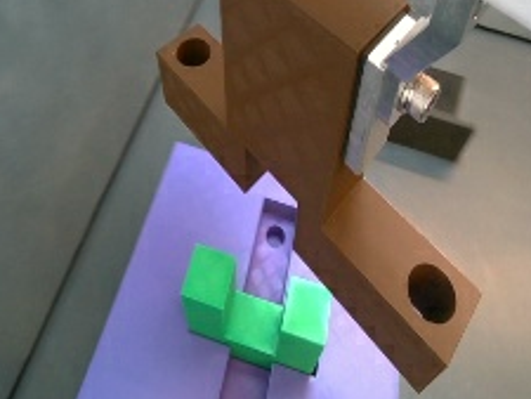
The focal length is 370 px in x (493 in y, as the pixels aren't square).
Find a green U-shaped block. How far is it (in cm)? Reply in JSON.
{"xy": [256, 331], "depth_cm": 28.5}
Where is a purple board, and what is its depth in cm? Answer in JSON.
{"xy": [152, 388], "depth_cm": 27.0}
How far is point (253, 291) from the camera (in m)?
0.33
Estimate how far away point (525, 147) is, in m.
0.48
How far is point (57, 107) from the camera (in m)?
0.37
